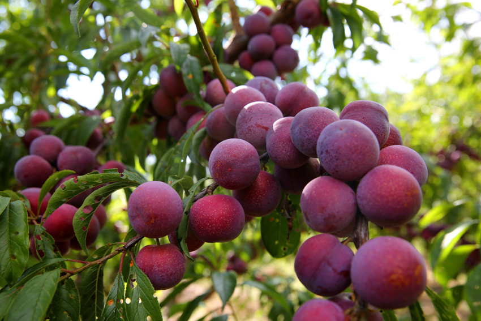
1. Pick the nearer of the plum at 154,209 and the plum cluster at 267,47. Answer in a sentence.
The plum is nearer.
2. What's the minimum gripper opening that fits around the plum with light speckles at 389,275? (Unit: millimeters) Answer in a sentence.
I'd estimate 43 millimeters.
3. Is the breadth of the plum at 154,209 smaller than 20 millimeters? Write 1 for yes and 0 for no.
0
